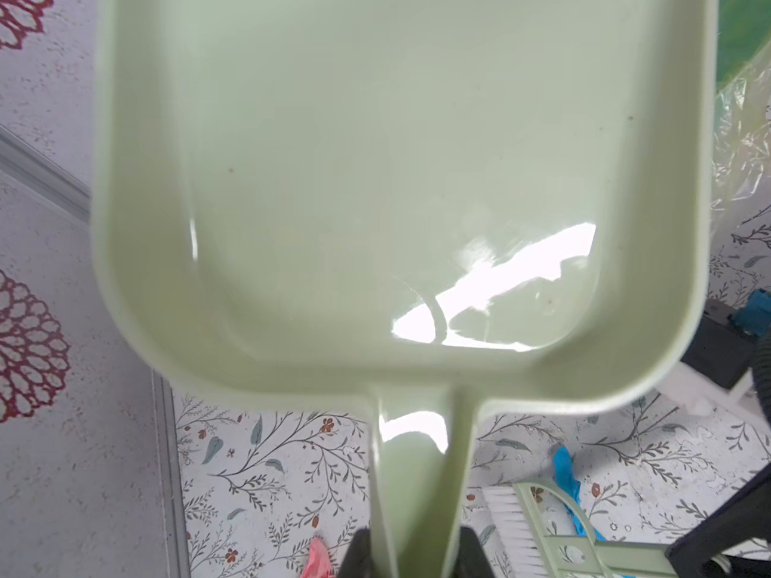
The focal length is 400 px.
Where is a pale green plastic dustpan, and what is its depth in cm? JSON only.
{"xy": [402, 152], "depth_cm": 9.5}
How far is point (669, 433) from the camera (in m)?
0.377
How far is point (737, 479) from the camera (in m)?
0.352
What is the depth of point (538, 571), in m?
0.362
